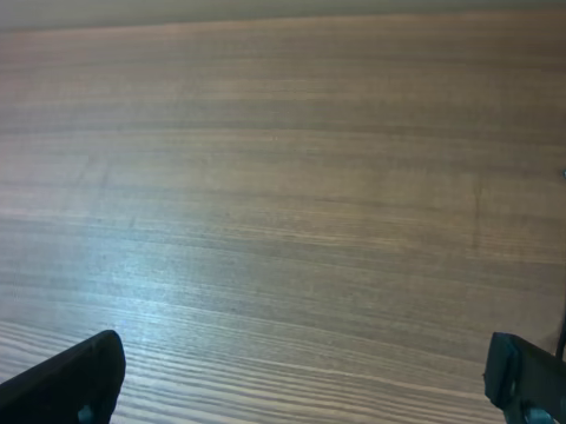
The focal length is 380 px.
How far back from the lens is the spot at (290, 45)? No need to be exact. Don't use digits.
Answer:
Fifty-six centimetres.
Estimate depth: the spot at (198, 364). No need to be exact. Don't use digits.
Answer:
Thirty-six centimetres.
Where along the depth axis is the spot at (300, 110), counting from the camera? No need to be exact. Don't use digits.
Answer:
Forty-nine centimetres.
